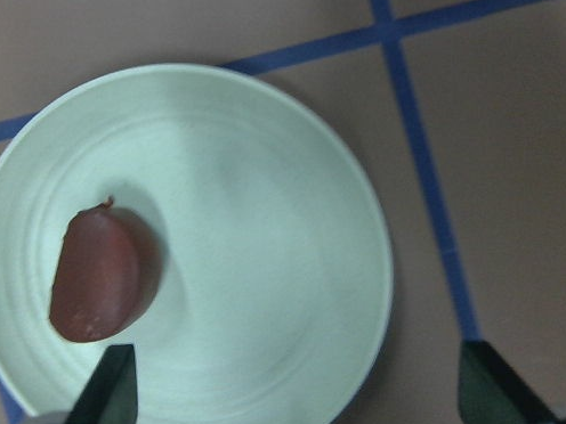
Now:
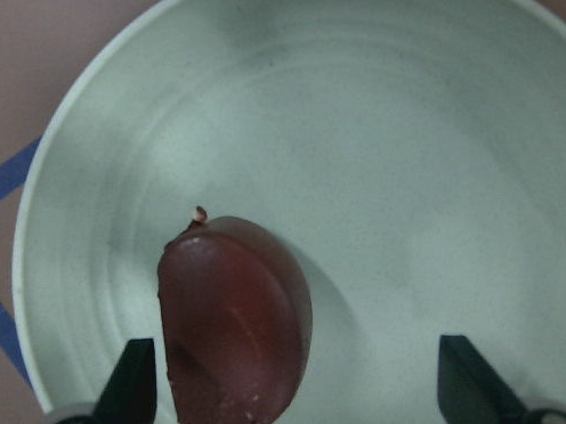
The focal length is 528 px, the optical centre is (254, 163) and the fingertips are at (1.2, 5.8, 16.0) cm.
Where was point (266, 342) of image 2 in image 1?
[114, 289]
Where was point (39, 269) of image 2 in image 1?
out of view
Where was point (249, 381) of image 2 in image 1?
[97, 307]
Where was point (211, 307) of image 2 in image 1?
[90, 258]
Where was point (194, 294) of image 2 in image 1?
[83, 247]
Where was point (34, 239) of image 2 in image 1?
[2, 179]
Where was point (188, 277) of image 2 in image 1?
[84, 236]
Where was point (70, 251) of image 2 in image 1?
[22, 193]
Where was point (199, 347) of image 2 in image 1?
[74, 278]
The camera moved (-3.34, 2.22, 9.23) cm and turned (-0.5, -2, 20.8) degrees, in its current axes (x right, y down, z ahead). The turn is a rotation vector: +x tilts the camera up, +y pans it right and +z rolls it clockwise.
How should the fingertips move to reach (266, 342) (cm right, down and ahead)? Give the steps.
Match in image 1: (114, 289)
Lens distortion: small
With the camera's turn undone = (114, 289) rotated by (0.5, 2, -20.8) degrees = (186, 321)
Disparity in x = 186 - 266 = -80 px
Pixels from centre = 186 - 254 = -68 px
Depth = (focal length × move right - pixels from centre × move ahead) / disparity = (528 × (-3.34) - (-68) × 9.23) / (-80) = (-1763.52 - (-627.64)) / (-80) = -1135.88 / (-80) = 14.2 cm
Right of the camera = (x - centre x) × depth / focal length = (266 - 254) × 14.2 / 528 = 0.3 cm
Down from the camera = (y - centre y) × depth / focal length = (342 - 163) × 14.2 / 528 = 4.8 cm
From the fingertips = (right, down, depth) - fingertips = (0.3, 4.8, 14.2) - (1.2, 5.8, 16.0) = (-0.9, -1.0, -1.8) cm
Is that point where the fingertips would close? maybe
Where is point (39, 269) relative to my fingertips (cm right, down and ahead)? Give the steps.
Match in image 1: out of view, so can't triangulate
Estimated depth ≈ 16.4 cm
Right of the camera = (x - centre x) × depth / focal length = (39 - 254) × 16.4 / 528 = -6.7 cm
Down from the camera = (y - centre y) × depth / focal length = (269 - 163) × 16.4 / 528 = 3.3 cm
From the fingertips = (right, down, depth) - fingertips = (-6.7, 3.3, 16.4) - (1.2, 5.8, 16.0) = (-7.9, -2.5, 0.4) cm
Is that point where the fingertips would close? no
